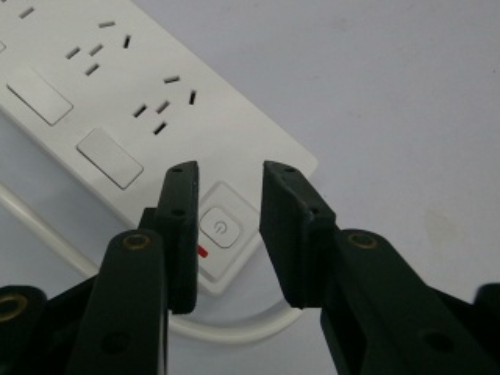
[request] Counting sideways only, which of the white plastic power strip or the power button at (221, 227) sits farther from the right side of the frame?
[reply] the white plastic power strip
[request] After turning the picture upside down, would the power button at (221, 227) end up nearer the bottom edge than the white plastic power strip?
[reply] no
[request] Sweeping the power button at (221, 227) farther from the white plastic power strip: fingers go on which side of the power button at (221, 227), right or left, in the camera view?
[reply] left
